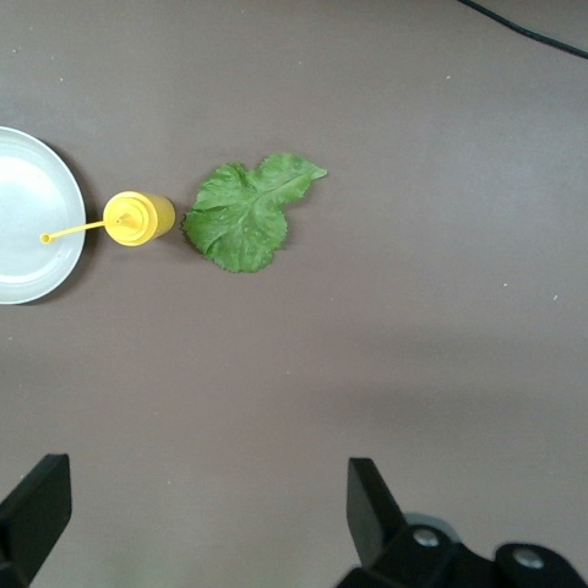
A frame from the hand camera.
- Q: lateral offset of the lettuce leaf from the end effector's fingertips.
- right by 0.3 cm
- how far do the fingers have to go forward to get to the lettuce leaf
- around 39.4 cm
- How far above or below the gripper's pointing line does the lettuce leaf sit in the in-hand camera?
- up by 9.8 cm
